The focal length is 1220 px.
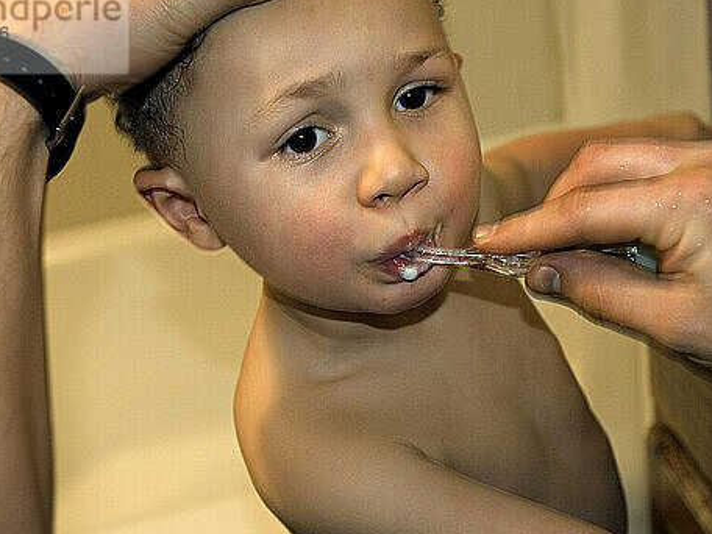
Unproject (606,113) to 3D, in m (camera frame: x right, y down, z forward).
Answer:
(0.27, -0.16, 1.29)

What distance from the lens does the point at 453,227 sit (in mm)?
646

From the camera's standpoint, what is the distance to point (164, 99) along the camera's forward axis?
2.15ft

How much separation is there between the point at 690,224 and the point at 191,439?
2.87ft

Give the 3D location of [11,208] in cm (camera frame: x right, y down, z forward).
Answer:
(-17, -3, 58)

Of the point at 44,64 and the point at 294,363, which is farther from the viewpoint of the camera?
the point at 294,363

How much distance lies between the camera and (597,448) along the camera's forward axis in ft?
2.66

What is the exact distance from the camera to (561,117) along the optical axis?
4.46 feet

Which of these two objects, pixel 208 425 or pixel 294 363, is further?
pixel 208 425

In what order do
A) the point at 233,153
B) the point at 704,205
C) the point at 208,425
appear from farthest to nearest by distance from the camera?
1. the point at 208,425
2. the point at 233,153
3. the point at 704,205

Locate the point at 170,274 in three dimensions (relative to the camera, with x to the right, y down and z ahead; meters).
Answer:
(-0.20, 0.01, 1.33)

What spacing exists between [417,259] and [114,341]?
0.76 metres

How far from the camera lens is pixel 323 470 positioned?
0.68 m

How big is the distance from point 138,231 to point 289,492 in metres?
0.67

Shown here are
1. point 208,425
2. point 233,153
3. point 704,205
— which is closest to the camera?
point 704,205

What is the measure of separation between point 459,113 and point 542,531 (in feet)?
0.75

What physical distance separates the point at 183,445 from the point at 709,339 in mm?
855

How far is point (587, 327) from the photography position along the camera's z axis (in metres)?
1.22

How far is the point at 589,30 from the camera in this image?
129cm

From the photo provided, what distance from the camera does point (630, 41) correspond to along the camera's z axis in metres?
1.24

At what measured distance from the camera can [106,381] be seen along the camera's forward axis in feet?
4.36

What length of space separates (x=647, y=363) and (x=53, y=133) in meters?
0.69

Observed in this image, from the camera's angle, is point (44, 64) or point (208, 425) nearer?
point (44, 64)
